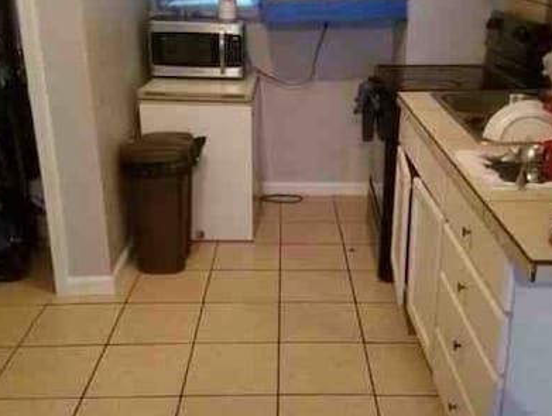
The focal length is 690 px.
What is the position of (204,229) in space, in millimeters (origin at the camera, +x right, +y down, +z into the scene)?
(-362, 105, 3509)

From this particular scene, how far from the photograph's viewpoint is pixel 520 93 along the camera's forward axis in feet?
8.40

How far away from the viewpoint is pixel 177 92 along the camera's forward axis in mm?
3317

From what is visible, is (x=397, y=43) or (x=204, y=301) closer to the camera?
(x=204, y=301)

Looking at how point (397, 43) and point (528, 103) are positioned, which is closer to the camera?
point (528, 103)

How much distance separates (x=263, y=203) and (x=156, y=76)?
96cm

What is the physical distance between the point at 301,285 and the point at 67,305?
39.4 inches

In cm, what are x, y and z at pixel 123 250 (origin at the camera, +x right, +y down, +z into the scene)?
(-71, 19, 324)

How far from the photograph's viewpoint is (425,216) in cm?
229

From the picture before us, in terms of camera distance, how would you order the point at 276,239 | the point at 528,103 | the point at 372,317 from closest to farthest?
the point at 528,103, the point at 372,317, the point at 276,239

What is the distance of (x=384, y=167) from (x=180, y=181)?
0.91 metres

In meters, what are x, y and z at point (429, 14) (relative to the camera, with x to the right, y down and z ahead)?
(0.74, -0.93, 3.24)

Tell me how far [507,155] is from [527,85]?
92 centimetres

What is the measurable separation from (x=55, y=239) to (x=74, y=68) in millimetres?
735

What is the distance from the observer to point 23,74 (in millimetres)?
3156

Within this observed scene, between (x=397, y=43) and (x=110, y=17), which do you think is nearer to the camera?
(x=110, y=17)

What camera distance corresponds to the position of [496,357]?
151cm

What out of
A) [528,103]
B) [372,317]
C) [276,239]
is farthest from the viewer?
[276,239]

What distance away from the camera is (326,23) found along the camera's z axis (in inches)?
147

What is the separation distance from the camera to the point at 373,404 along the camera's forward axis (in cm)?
230

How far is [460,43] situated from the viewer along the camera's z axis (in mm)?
3285

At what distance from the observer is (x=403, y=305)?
2725mm

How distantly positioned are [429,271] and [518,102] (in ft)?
2.02
